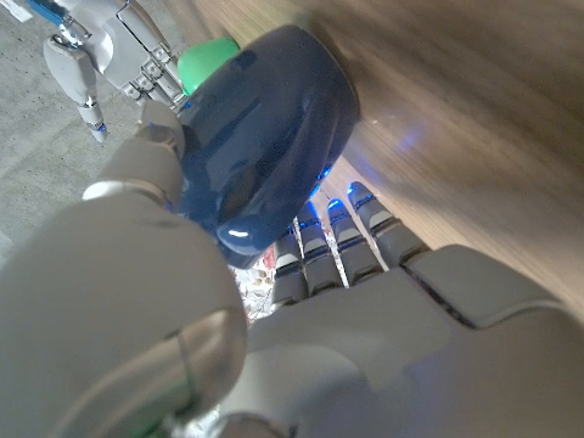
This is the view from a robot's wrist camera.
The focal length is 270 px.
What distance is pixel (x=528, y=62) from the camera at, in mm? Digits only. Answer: 64
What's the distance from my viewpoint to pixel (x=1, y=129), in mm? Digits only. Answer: 768
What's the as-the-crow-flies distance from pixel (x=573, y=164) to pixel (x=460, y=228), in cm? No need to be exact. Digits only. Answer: 7
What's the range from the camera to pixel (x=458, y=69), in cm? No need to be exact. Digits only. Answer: 8
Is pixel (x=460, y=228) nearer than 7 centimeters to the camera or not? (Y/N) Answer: N
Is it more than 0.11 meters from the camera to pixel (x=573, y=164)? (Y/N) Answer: N
